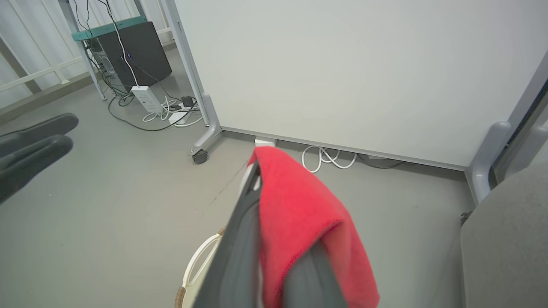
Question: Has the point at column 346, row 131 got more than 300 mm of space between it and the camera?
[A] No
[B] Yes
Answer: B

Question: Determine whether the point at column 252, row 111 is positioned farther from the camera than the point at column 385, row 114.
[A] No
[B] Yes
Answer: B

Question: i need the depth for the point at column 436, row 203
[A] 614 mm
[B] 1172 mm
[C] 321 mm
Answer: A

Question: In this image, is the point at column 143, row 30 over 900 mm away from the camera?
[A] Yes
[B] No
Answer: A

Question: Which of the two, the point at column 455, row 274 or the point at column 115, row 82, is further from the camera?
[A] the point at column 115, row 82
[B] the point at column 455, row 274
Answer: A

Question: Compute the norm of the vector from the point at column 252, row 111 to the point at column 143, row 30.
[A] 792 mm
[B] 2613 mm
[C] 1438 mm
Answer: C

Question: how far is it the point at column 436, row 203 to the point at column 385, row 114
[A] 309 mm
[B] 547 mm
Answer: A

